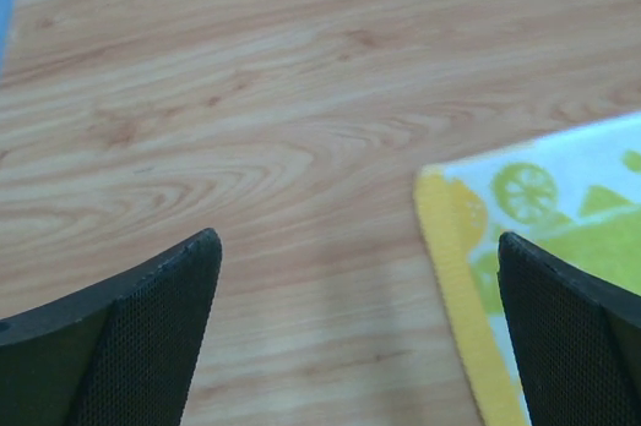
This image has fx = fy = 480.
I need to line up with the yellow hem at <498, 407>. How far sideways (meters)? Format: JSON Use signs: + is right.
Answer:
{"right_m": 0.067}
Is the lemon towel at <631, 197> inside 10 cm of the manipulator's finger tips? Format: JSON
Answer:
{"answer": false}
